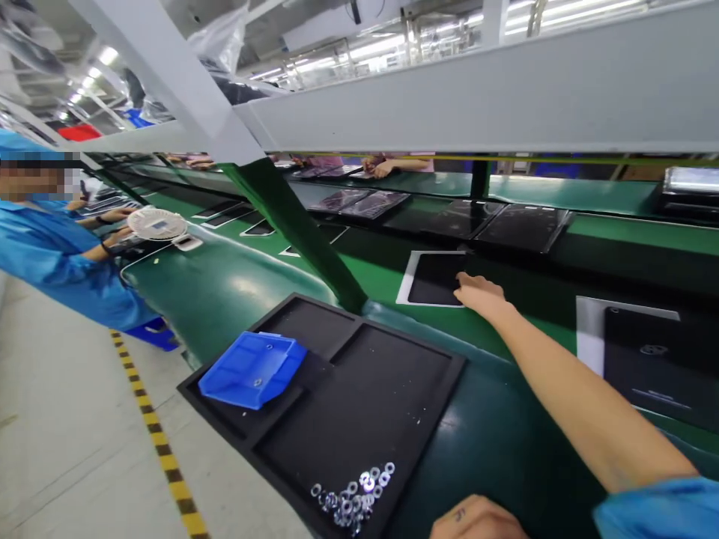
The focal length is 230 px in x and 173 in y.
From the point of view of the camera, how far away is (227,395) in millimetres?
445

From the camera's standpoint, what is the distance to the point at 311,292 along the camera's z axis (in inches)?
24.29

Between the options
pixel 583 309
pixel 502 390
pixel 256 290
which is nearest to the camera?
pixel 502 390

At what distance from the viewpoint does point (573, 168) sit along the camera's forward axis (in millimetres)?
1638

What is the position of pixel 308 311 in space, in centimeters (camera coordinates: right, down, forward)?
(-11.0, 12.7, 56.1)

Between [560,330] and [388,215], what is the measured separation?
0.689m

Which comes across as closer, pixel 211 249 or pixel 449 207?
pixel 449 207

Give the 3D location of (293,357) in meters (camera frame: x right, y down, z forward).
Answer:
(-0.113, 0.206, 0.447)

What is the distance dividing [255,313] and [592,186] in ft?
8.515

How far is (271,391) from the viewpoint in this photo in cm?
41.8

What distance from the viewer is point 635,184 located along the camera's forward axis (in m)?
1.407

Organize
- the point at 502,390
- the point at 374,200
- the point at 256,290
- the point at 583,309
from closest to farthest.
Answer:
the point at 502,390 → the point at 583,309 → the point at 256,290 → the point at 374,200

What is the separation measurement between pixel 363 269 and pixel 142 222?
0.898 m

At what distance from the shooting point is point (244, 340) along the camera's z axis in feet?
1.653

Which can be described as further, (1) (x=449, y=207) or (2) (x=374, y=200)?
(2) (x=374, y=200)

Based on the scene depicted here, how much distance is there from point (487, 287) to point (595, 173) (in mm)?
2275

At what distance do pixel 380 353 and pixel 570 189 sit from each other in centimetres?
247.9

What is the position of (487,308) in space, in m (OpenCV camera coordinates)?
(0.213, 0.089, 0.360)

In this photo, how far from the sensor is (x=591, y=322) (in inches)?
14.17

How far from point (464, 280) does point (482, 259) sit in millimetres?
152

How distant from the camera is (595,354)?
0.323 meters

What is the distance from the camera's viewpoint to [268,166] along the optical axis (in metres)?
0.290
